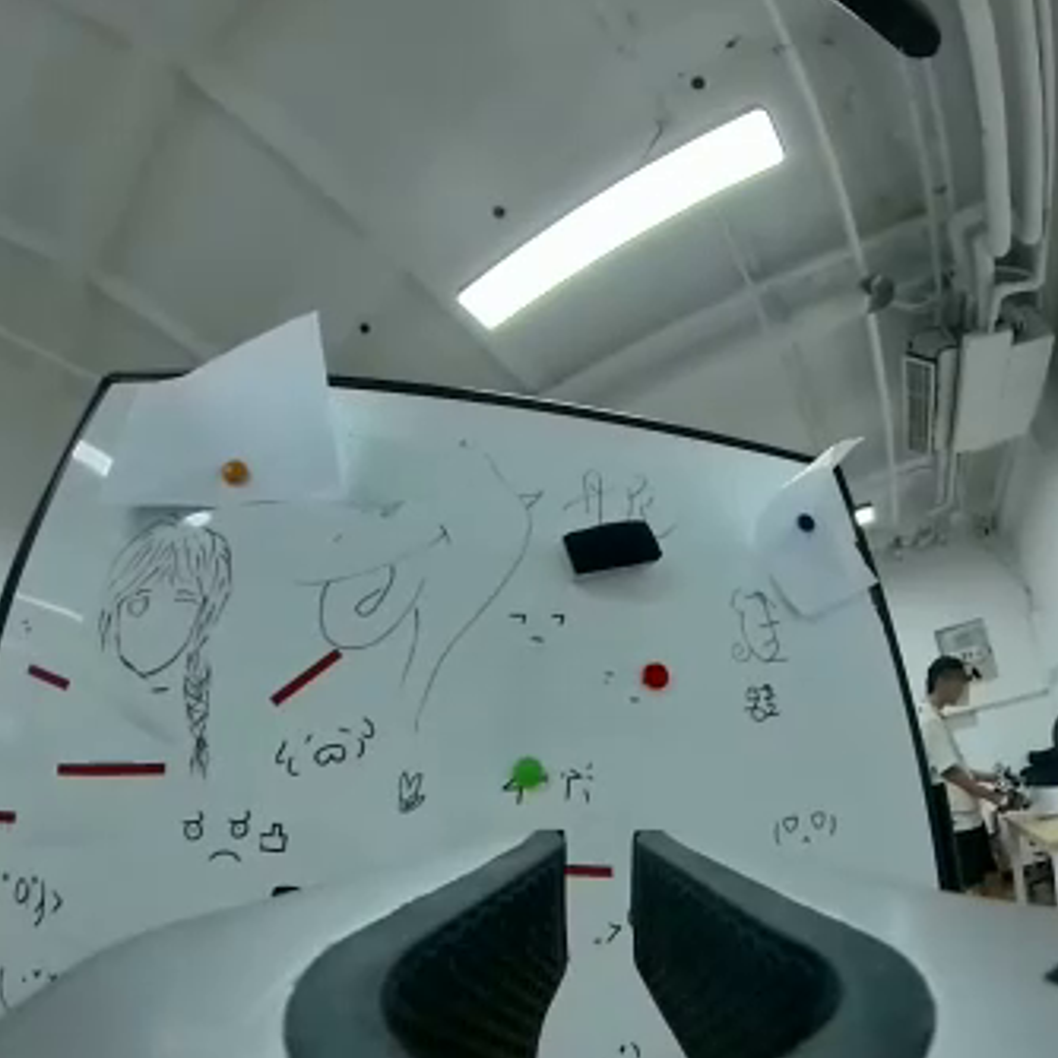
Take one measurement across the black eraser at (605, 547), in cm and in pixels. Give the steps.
Real size ≈ 10.8 cm
Opposite edges: (570, 554), (657, 538)
Size in pixels = √((657 - 570)² + (554 - 538)²) = 88 px
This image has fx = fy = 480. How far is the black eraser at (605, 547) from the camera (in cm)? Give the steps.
Distance from the camera = focal length · real size / size in pixels = 480 · 10.8 / 88 = 58.9 cm
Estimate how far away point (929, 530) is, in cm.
396.8
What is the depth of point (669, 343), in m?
2.447
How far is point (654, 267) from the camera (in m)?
2.074
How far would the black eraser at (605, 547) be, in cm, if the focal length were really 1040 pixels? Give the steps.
Distance from the camera = focal length · real size / size in pixels = 1040 · 10.8 / 88 = 127.6 cm
